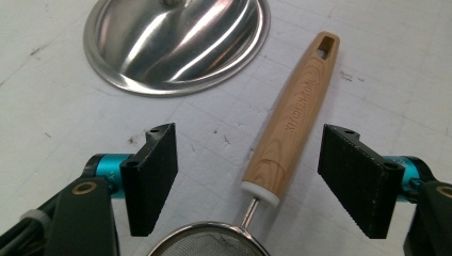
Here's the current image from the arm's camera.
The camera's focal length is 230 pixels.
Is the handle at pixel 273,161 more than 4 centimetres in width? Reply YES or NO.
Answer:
NO
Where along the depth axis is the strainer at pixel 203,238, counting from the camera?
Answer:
11.2 centimetres
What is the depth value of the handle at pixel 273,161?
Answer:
11.4 centimetres
